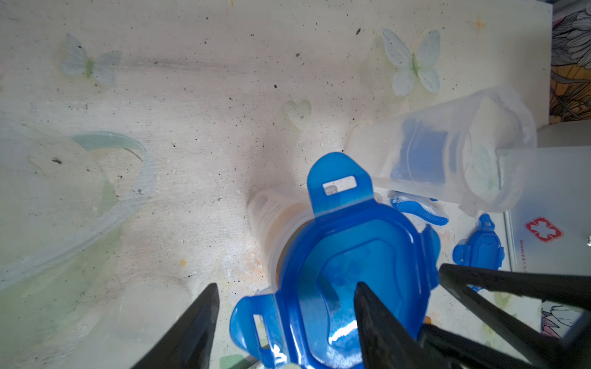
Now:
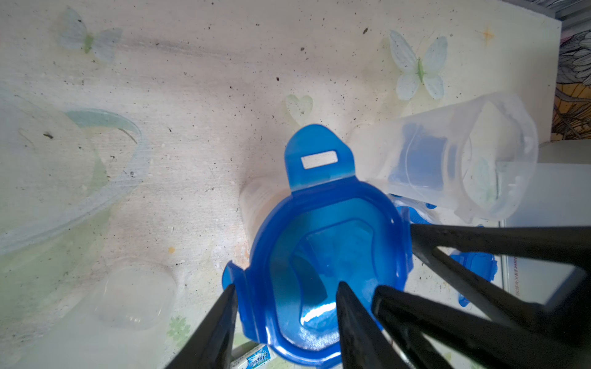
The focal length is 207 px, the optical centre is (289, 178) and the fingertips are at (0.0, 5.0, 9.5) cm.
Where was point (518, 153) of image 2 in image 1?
[517, 142]
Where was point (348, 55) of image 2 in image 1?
[343, 56]
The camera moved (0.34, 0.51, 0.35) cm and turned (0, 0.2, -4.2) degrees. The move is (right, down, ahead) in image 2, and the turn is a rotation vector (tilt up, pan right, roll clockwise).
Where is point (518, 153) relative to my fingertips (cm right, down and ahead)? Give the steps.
Match in image 1: (517, 142)
Lens distortion: small
Corrected for the turn = (517, 142) rotated by (0, -0.2, 4.2) degrees = (517, 159)
Parallax in y = 159 - 153 = 6 px, too small to triangulate
Depth ~ 15.3 cm
Right of the camera ~ 17.0 cm
Down from the camera ~ -1.7 cm
From the fingertips = (right, down, depth) - fingertips = (17.0, -1.7, 15.3) - (0.0, 5.0, 9.5) = (17.0, -6.7, 5.8) cm
Would the fingertips close on that exact spot? no
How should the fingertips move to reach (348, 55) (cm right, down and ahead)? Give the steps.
Match in image 1: (343, 56)
Lens distortion: small
Corrected for the turn = (343, 56) rotated by (0, -0.2, 4.2) degrees = (351, 60)
Parallax in y = 60 - 55 = 5 px, too small to triangulate
Depth ~ 25.4 cm
Right of the camera ~ 7.3 cm
Down from the camera ~ -14.2 cm
From the fingertips = (right, down, depth) - fingertips = (7.3, -14.2, 25.4) - (0.0, 5.0, 9.5) = (7.3, -19.2, 15.9) cm
Would the fingertips close on that exact spot? no
